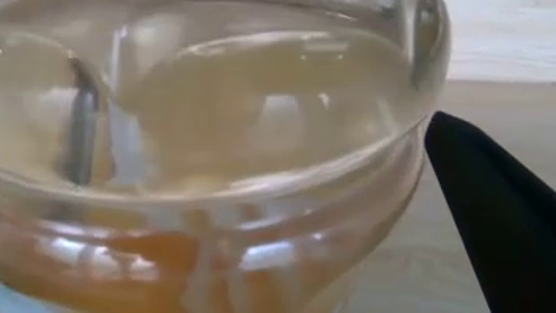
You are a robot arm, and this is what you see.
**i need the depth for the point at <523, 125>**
38 cm.

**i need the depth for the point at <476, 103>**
41 cm.

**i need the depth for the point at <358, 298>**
24 cm.

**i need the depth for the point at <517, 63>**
43 cm.

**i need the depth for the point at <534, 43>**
43 cm.

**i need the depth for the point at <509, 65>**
43 cm.

